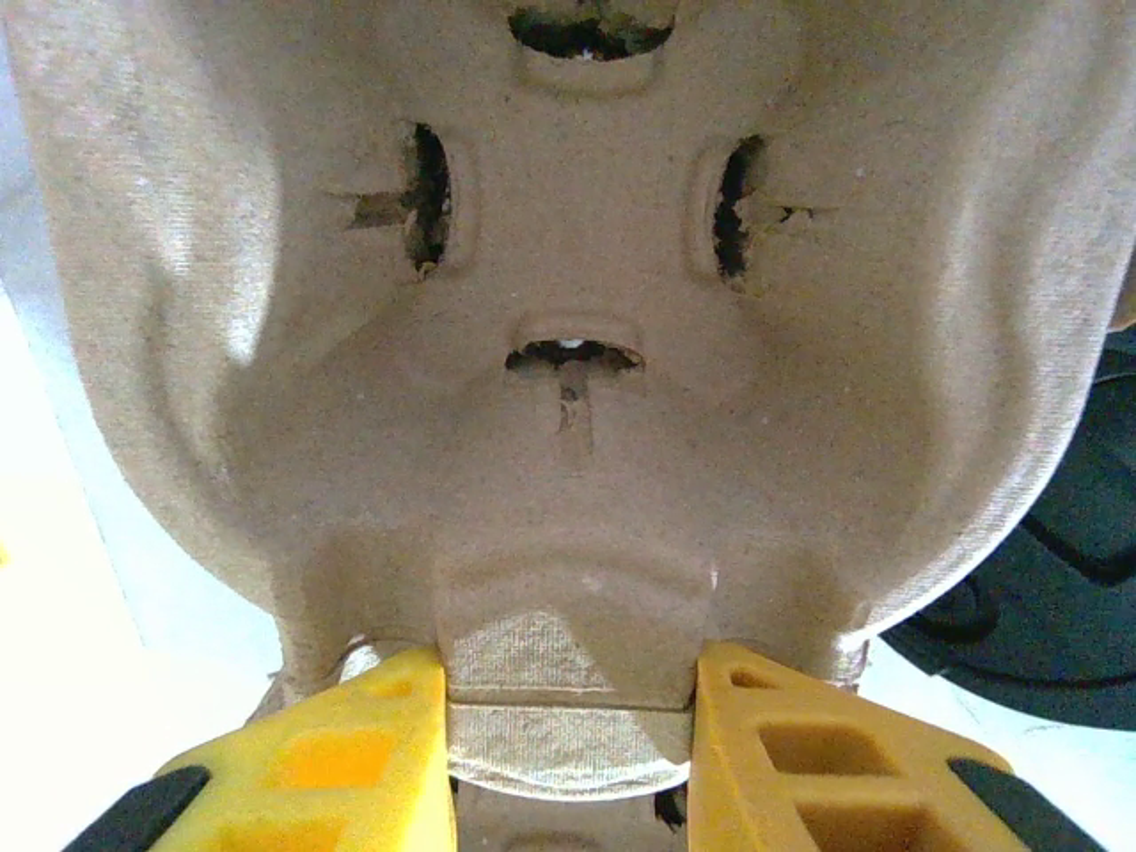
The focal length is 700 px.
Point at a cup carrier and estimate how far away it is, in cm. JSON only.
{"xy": [568, 267], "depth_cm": 10.9}
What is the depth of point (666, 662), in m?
0.083
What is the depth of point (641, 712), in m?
0.085
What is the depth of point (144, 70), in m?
0.063
